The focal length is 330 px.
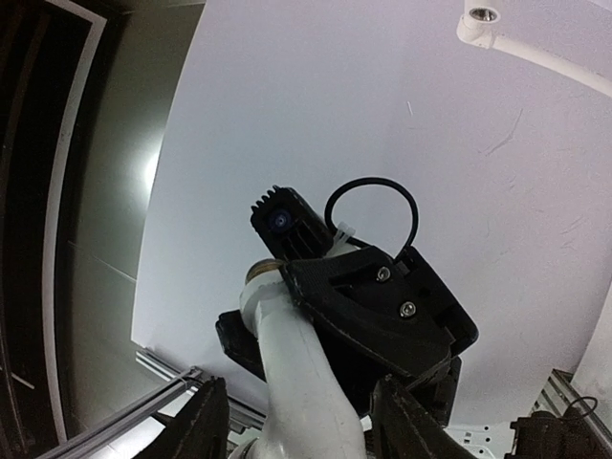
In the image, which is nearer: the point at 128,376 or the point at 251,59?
the point at 251,59

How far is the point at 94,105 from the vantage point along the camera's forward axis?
127.0 cm

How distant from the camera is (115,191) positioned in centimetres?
125.3

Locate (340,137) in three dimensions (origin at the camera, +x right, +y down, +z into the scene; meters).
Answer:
(0.076, -0.170, 0.585)

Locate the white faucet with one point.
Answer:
(297, 372)

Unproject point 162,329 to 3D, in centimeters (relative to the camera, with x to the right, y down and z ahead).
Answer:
(-32.5, 23.5, 71.3)

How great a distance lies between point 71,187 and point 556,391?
6.236 feet

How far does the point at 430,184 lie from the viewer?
54.8cm

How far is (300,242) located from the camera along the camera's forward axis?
0.207 metres

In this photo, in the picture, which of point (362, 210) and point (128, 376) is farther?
point (128, 376)

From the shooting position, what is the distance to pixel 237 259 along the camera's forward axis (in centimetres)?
64.6

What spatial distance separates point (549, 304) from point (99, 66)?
1863 millimetres

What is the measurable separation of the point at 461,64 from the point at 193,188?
0.595m

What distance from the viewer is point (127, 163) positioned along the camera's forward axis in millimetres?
1223

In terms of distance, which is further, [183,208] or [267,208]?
[183,208]

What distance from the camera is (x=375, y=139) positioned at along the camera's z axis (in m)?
0.570

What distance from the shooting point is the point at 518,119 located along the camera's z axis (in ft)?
1.616

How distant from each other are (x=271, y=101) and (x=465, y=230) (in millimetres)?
438
